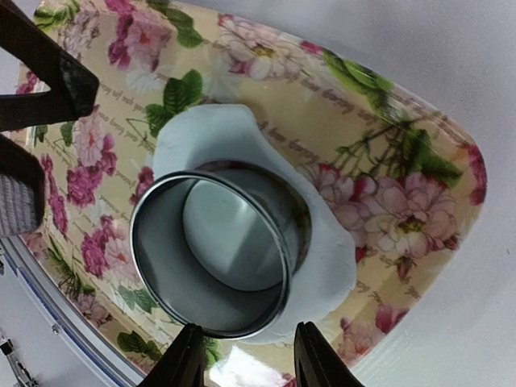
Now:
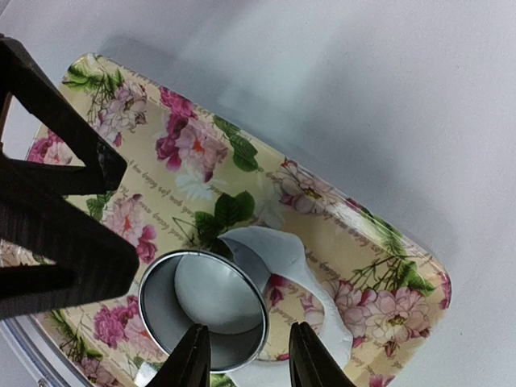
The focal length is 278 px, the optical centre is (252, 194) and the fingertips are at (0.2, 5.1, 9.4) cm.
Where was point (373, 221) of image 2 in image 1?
[345, 67]
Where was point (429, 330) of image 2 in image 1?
[457, 239]
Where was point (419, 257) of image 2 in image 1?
[428, 119]
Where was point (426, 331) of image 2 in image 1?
[453, 241]
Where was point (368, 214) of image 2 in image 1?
[335, 58]
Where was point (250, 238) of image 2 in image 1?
[191, 117]
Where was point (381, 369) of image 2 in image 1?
[392, 298]
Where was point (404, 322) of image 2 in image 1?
[422, 228]
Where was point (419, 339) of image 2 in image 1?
[444, 254]
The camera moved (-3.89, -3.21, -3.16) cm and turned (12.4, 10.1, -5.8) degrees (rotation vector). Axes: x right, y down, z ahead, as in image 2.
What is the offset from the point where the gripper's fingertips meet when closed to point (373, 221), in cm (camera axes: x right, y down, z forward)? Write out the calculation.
Same point in image 1: (345, 67)
Lens distortion: too large to triangulate
Estimated depth ≈ 12.1 cm
Right of the camera ≈ 5.7 cm
Down from the camera ≈ 1.2 cm
From the fingertips = (right, down, depth) - fingertips = (5.7, 1.2, 12.1) - (0.2, 5.1, 9.4) = (5.5, -3.9, 2.7) cm
If I closed now, would that point be between the fingertips? no
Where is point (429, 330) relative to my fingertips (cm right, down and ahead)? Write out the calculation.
Same point in image 1: (457, 239)
Lens distortion: too large to triangulate
Estimated depth ≈ 11.0 cm
Right of the camera ≈ 9.0 cm
Down from the camera ≈ 6.9 cm
From the fingertips = (right, down, depth) - fingertips = (9.0, 6.9, 11.0) - (0.2, 5.1, 9.4) = (8.8, 1.8, 1.6) cm
If I closed now, would that point be between the fingertips? no
